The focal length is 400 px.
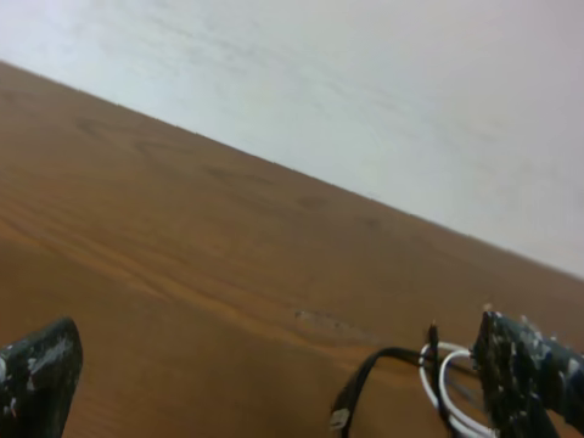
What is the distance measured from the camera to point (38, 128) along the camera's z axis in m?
0.469

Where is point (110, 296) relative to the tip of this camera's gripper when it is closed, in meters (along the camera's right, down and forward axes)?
(-0.138, 0.026, 0.208)

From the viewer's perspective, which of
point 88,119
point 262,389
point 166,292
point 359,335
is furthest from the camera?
point 88,119

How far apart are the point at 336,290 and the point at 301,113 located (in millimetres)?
294

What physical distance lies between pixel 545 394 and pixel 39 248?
1.152ft

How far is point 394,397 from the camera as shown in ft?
1.047

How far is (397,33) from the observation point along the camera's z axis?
540 millimetres

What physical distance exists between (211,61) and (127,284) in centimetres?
37.5

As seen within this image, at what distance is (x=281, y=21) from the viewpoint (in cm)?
53.0

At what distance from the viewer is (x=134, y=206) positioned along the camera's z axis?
0.407 metres

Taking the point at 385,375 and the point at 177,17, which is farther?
the point at 177,17

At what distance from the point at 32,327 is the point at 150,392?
9.3 cm

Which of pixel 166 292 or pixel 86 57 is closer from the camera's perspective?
pixel 166 292

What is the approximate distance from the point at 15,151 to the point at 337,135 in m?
0.424

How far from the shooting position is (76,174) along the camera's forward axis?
41.8 centimetres

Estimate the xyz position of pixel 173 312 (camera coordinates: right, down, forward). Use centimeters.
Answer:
(-9.5, 7.5, 31.2)

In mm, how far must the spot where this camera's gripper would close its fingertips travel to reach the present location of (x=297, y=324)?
264

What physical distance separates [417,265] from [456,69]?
0.913ft

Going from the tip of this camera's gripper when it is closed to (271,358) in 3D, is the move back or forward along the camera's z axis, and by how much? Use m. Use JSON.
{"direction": "forward", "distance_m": 0.215}

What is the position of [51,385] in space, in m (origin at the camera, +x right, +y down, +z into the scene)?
(-0.048, 0.033, 0.076)

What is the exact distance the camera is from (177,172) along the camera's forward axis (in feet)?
1.638

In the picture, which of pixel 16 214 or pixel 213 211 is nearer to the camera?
pixel 16 214

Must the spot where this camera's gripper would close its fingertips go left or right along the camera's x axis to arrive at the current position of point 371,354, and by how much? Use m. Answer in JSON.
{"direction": "right", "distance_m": 0.075}

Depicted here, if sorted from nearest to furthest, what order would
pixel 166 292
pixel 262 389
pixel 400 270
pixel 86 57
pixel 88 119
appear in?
pixel 262 389 → pixel 166 292 → pixel 400 270 → pixel 88 119 → pixel 86 57

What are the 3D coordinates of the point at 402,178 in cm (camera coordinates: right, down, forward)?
(17.4, -6.5, 63.8)

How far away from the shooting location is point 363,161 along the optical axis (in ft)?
2.065

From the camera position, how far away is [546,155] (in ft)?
1.979
